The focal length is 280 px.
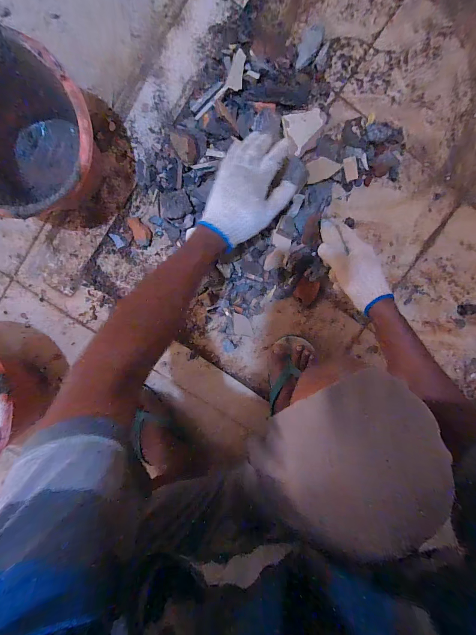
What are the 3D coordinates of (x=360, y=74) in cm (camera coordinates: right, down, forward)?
(23.5, -46.6, 53.9)

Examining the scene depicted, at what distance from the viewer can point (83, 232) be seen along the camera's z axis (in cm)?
56.3

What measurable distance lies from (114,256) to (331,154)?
47.9cm

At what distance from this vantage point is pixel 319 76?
0.531 metres

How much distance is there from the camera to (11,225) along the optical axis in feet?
1.820

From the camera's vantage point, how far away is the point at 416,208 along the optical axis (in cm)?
57.8

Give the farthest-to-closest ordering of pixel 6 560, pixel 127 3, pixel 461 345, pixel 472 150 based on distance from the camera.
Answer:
1. pixel 461 345
2. pixel 472 150
3. pixel 127 3
4. pixel 6 560

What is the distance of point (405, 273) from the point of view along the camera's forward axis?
0.600m

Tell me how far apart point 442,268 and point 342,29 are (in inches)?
19.68

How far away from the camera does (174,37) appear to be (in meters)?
0.508

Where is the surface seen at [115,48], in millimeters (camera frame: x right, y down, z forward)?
(-222, -489, 510)

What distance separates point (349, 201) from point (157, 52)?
45.3 cm

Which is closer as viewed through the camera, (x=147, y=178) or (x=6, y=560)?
(x=6, y=560)

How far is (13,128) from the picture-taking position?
48.7 cm

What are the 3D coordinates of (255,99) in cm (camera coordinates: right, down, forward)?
(3.1, -39.7, 51.1)

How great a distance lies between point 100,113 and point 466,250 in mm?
781

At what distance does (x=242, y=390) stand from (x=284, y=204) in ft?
1.265

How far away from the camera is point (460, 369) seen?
0.631 m

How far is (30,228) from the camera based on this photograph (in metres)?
0.559

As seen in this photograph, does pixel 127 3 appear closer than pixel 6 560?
No

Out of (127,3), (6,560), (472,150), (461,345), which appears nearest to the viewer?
(6,560)

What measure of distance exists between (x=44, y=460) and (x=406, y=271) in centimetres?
66.9
